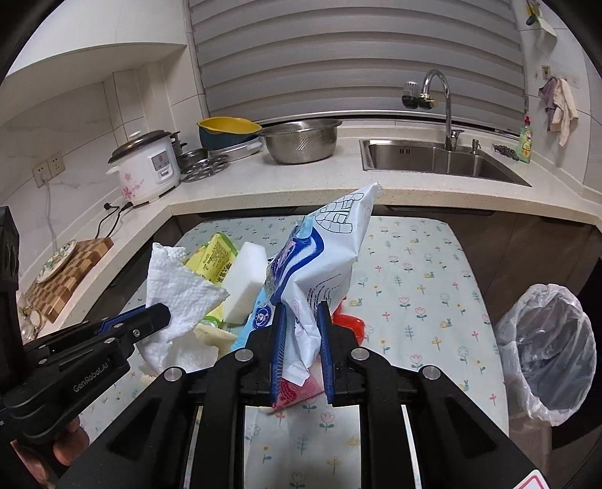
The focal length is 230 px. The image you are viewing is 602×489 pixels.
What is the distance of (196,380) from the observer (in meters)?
0.070

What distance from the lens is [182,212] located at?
0.622 meters

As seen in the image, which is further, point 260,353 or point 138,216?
point 138,216

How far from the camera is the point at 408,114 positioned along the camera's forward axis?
0.837m

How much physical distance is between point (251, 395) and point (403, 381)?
0.175 feet

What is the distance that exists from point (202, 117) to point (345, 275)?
1.223 m

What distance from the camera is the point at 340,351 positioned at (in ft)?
0.272

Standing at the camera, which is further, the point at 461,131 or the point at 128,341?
the point at 461,131

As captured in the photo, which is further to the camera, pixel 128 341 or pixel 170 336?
pixel 170 336

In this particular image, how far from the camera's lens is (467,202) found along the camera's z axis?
439mm

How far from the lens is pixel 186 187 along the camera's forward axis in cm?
71.2

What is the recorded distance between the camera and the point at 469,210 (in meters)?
0.452

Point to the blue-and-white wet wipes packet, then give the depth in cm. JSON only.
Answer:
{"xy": [324, 256], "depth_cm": 12.3}

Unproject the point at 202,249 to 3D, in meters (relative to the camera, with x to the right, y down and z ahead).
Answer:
(-0.183, -0.007, 0.400)

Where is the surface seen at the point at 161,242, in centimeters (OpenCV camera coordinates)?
(-41.6, -3.2, 60.0)

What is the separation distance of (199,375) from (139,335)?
0.086 metres

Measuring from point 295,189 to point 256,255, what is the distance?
0.286 metres

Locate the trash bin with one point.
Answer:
(553, 361)

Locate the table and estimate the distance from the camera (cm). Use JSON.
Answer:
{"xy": [433, 271], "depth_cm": 35.1}

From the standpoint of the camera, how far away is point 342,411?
8.29 inches
